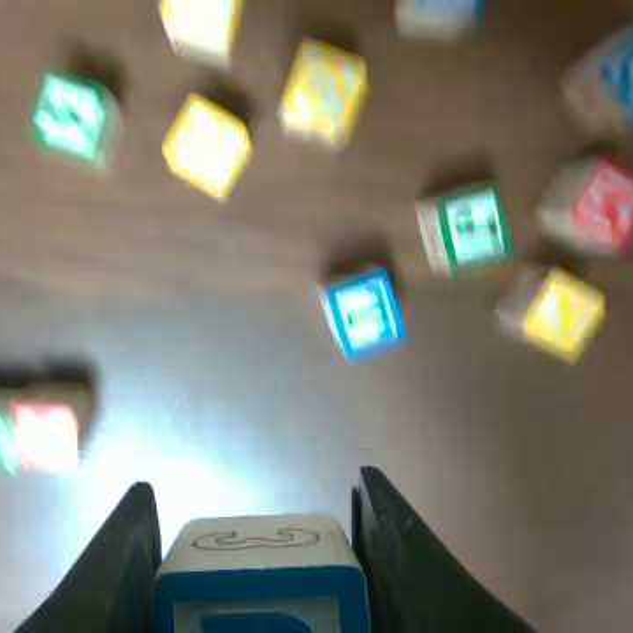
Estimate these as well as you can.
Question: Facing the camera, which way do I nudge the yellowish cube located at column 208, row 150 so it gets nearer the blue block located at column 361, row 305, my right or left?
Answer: left

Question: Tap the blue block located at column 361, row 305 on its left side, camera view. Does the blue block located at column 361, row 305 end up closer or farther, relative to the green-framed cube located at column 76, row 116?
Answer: farther

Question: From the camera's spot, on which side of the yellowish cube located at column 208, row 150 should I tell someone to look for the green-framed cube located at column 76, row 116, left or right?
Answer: left

